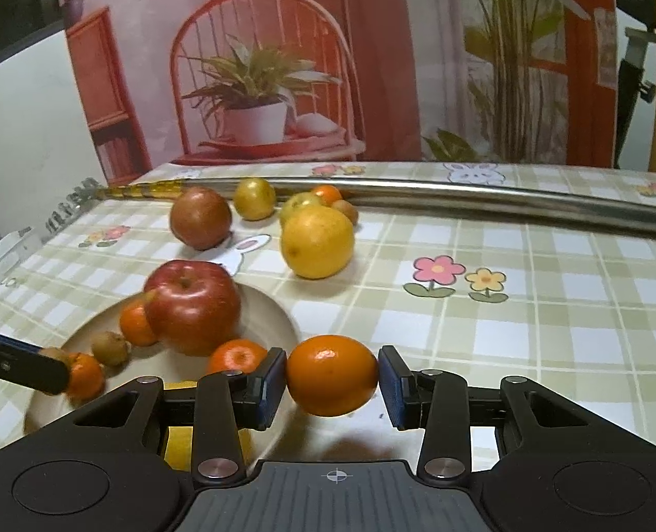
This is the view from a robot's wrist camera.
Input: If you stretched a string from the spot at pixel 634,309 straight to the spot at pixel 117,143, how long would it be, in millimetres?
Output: 1061 millimetres
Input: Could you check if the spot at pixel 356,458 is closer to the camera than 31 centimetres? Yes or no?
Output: yes
